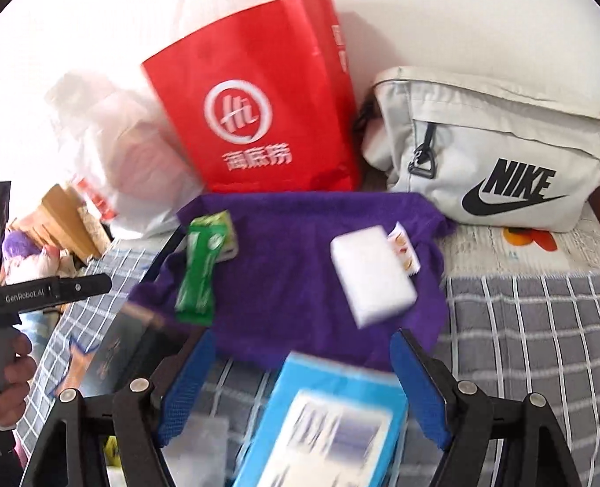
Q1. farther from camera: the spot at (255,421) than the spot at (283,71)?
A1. nope

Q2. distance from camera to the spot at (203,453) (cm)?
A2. about 17.9 centimeters

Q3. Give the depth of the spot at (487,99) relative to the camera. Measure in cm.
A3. about 19.8 centimeters

